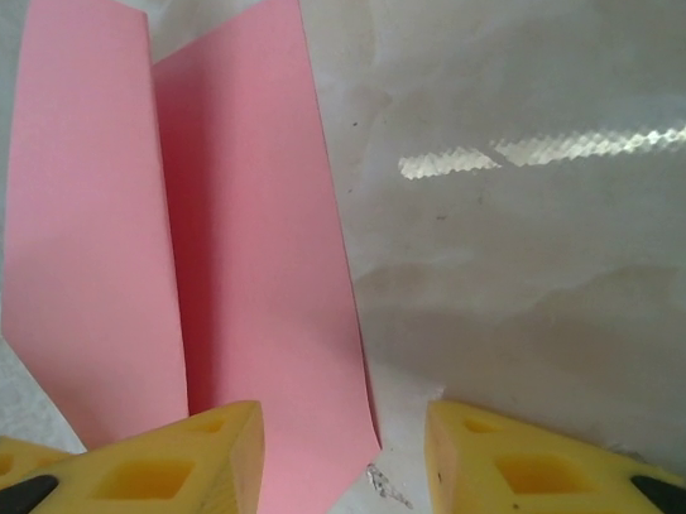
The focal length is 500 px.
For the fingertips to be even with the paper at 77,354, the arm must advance 31 mm.
